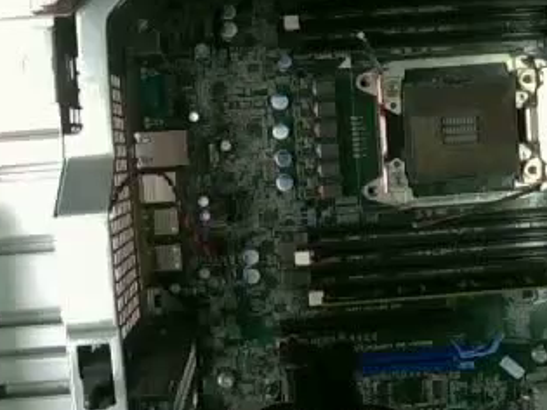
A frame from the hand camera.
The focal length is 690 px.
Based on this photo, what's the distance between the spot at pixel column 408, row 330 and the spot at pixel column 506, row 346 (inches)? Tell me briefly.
~2.1 inches
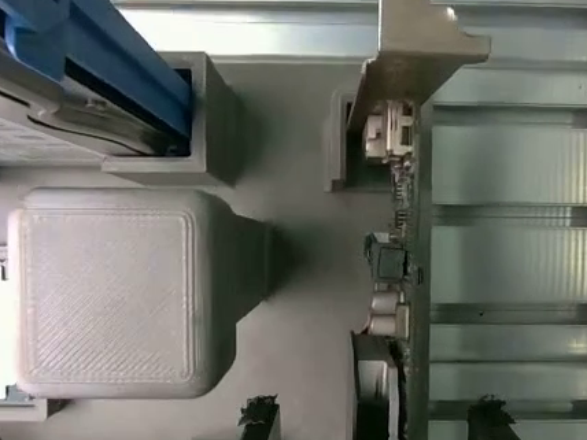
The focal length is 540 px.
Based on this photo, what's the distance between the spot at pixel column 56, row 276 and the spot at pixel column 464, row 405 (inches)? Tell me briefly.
~7.2 inches
